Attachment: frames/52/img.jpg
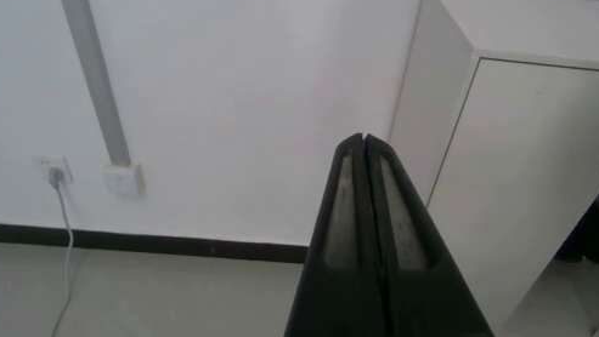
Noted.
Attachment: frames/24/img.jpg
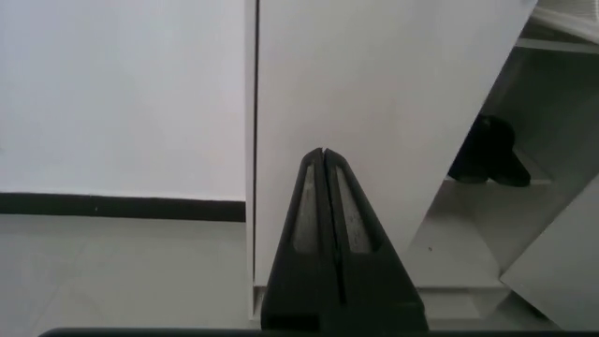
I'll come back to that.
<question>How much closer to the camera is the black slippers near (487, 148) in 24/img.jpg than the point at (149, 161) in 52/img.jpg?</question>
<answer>355 mm.</answer>
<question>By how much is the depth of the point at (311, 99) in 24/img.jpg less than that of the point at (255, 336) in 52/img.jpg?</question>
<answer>611 mm.</answer>
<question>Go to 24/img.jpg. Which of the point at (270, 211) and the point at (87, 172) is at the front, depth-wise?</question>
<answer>The point at (270, 211).</answer>
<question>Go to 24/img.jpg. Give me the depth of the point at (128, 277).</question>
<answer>Approximately 609 mm.</answer>
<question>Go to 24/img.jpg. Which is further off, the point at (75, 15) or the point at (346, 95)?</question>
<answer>The point at (75, 15).</answer>
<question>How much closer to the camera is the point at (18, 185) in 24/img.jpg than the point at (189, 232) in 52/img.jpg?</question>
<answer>326 mm.</answer>
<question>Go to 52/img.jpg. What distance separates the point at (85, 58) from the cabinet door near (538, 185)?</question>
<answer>Approximately 718 mm.</answer>
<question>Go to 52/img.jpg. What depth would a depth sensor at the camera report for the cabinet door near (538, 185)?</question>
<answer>Approximately 481 mm.</answer>
